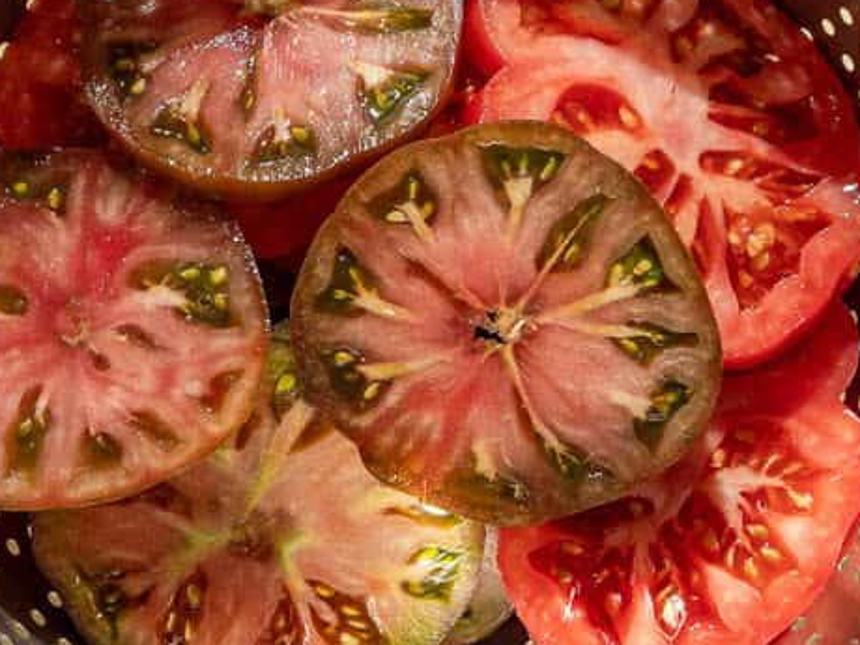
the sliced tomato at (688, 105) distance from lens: 0.49m.
